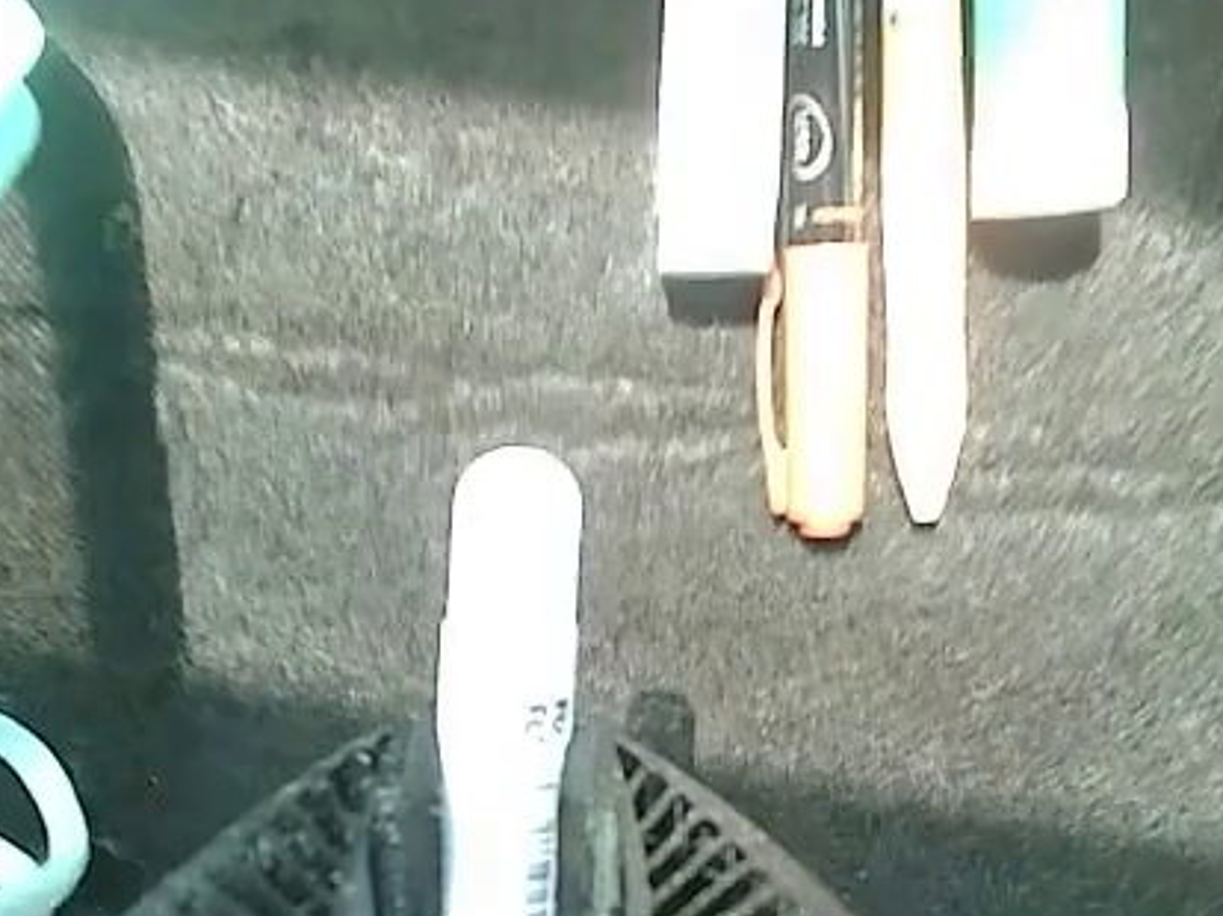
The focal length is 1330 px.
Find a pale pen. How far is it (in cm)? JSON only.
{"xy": [923, 223], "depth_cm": 20.1}
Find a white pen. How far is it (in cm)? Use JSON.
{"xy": [494, 636], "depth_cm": 13.9}
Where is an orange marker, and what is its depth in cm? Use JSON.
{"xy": [819, 255], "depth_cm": 20.3}
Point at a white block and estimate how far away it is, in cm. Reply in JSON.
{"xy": [722, 75], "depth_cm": 19.8}
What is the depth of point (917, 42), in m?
0.196
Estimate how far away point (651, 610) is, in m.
0.215
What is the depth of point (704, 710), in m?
0.217
